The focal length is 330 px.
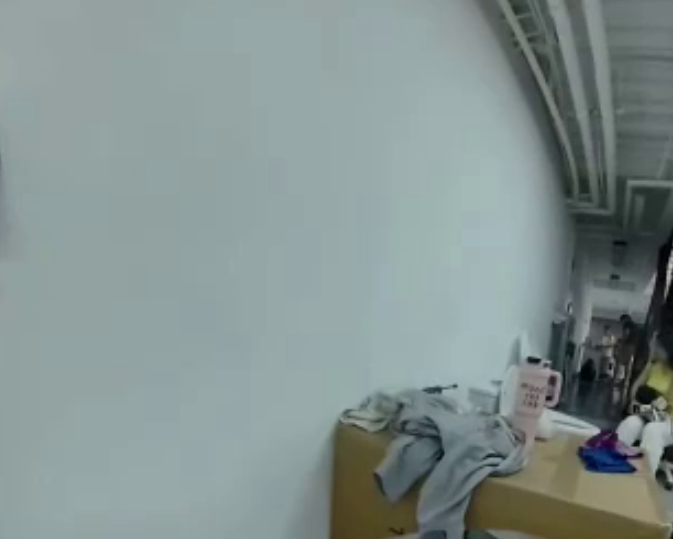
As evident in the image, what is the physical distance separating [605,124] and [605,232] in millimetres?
2132

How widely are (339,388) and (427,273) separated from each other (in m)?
0.48

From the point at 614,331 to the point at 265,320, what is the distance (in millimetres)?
3904

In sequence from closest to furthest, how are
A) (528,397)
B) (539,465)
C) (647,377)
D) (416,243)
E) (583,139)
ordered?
(539,465)
(528,397)
(416,243)
(647,377)
(583,139)

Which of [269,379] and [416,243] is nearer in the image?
[269,379]

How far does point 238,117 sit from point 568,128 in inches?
90.40

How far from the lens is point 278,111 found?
0.69m

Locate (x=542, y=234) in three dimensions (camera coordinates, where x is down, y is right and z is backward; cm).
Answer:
(-32.1, 138.7, -208.0)

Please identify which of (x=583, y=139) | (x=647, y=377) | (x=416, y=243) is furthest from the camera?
(x=583, y=139)

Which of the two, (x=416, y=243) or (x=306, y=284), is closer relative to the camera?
(x=306, y=284)

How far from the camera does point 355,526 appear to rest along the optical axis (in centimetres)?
68.1

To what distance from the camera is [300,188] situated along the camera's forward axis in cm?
72.9

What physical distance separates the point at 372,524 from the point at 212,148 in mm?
841

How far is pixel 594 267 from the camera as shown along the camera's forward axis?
10.294 ft

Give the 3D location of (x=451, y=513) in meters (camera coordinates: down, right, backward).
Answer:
(0.439, 0.185, -0.470)

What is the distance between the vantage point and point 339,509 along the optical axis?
72.6 centimetres

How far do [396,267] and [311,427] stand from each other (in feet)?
1.61

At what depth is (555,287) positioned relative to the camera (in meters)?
2.51

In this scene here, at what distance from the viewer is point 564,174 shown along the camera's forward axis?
8.332ft

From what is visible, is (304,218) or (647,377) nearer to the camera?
(304,218)

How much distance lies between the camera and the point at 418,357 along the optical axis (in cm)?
104.1

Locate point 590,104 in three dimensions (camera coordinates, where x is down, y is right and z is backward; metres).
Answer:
(-1.119, 1.393, -1.638)

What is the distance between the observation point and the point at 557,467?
530 millimetres
